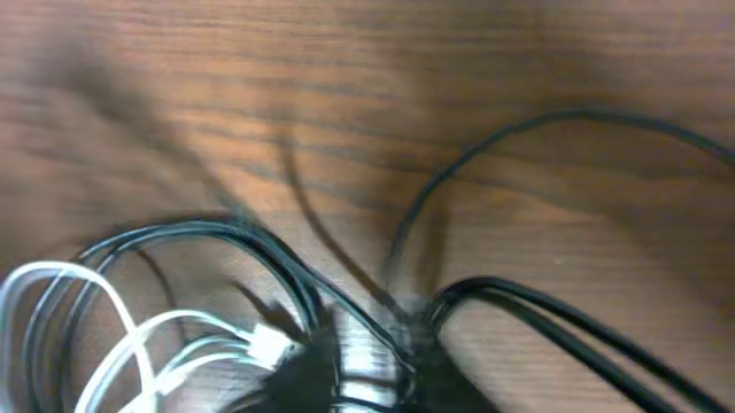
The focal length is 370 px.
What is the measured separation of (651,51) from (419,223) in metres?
0.14

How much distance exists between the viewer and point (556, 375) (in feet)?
0.54

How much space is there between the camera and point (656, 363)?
0.529ft

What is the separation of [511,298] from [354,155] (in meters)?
0.10

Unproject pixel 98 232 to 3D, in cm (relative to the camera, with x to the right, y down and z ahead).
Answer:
(-13.1, 1.3, 18.2)

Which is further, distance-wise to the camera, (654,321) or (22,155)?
(22,155)

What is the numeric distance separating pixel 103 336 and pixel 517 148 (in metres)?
0.22

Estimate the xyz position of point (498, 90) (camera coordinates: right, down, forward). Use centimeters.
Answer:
(6.5, -5.5, 17.8)

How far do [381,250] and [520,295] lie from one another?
6.6 cm

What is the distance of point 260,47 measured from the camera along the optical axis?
0.615 feet

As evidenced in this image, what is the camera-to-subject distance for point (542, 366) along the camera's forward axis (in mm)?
164

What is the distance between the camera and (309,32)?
7.35 inches

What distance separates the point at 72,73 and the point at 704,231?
31.6cm

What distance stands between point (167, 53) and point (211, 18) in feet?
0.10

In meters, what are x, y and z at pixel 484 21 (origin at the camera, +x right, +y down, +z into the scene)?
(0.059, -0.090, 0.182)

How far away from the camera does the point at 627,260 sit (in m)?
0.17

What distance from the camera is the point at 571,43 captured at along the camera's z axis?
0.18m

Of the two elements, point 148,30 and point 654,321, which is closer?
point 654,321

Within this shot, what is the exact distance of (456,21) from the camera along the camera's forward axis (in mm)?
183

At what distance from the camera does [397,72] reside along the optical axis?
18.2 cm
